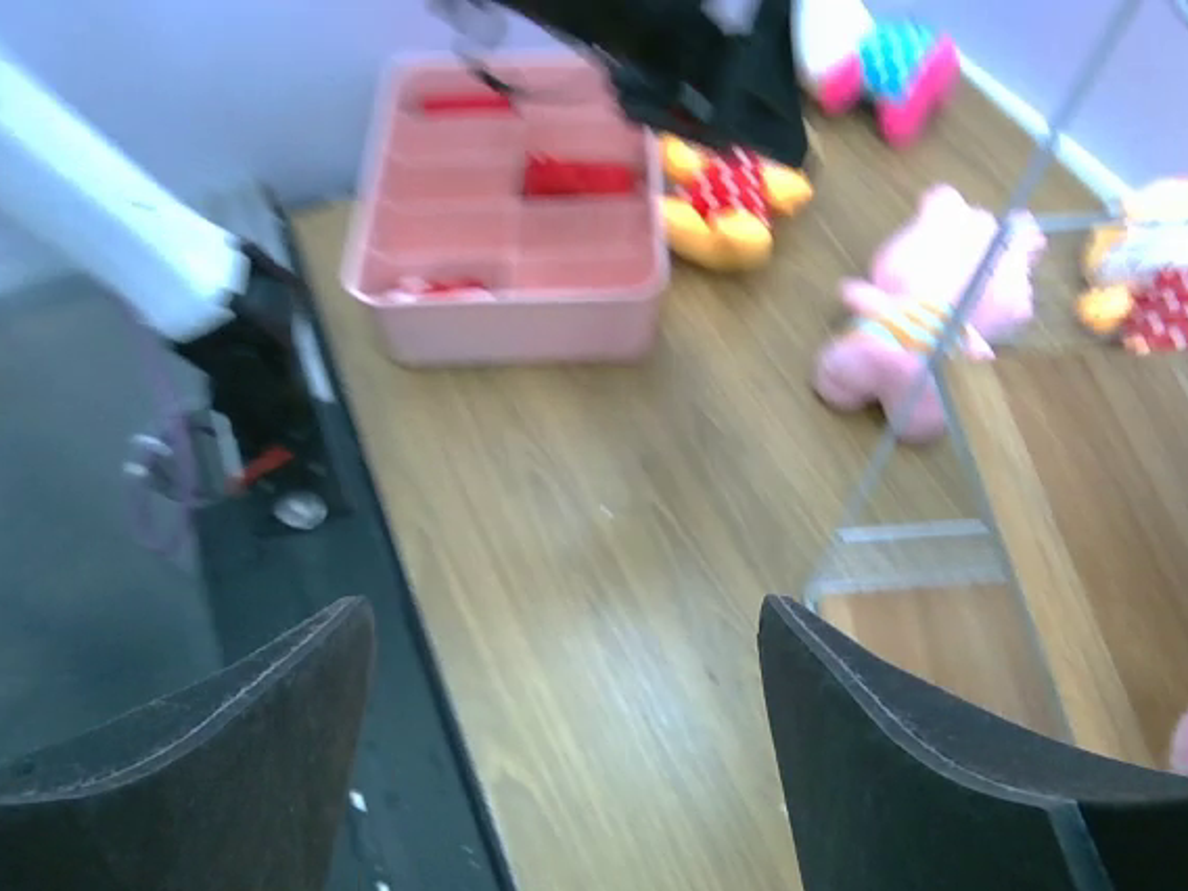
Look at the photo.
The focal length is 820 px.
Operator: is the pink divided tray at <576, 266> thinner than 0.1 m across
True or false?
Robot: False
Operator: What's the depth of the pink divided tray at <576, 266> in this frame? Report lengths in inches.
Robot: ~25.5 in
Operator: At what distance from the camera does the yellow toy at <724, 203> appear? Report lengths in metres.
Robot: ~0.672 m
